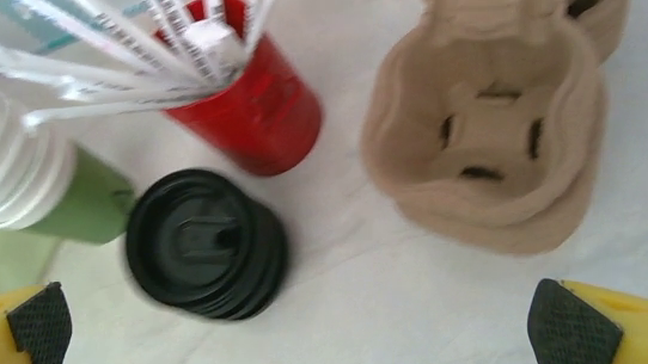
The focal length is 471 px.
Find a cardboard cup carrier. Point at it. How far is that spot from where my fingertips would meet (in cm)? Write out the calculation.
Where the fingertips would meet: at (298, 307), depth ≈ 9.3 cm
Cardboard cup carrier: at (500, 118), depth ≈ 25.9 cm
Ahead = object depth − fingertip depth = 25.9 − 9.3 = 16.6 cm
Right of the fingertips ≈ 11.4 cm
Down from the fingertips ≈ -4.2 cm
Straight-line distance = √(ahead² + right² + down²) = √(16.6² + 11.4² + (-4.2)²) = 20.6 cm
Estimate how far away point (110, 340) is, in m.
0.378
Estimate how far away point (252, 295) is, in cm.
30.0
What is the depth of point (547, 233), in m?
0.218
